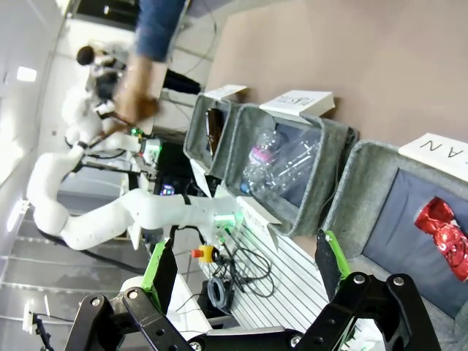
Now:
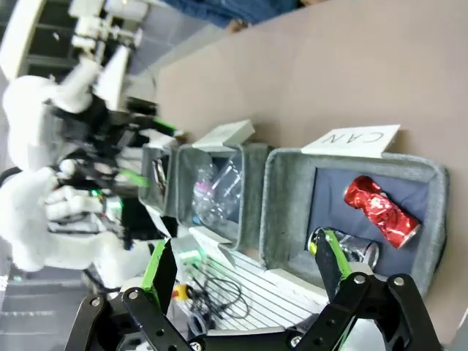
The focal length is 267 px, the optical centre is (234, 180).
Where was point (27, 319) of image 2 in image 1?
[41, 247]
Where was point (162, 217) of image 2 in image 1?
[206, 176]
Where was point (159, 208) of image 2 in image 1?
[204, 164]
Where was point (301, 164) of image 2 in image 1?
[384, 160]
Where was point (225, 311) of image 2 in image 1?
[249, 285]
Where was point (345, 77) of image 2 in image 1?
[449, 78]
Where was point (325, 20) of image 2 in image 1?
[434, 9]
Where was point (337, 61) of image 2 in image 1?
[443, 57]
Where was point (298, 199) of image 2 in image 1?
[370, 198]
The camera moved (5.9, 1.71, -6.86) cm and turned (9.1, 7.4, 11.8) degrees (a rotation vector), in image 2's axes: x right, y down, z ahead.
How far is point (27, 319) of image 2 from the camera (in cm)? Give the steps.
Same point in image 1: (41, 247)
Lens distortion: too large to triangulate
Depth ~ 244.7 cm
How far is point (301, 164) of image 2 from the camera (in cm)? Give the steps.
Same point in image 1: (384, 160)
Lens distortion: too large to triangulate
Depth ~ 47.6 cm
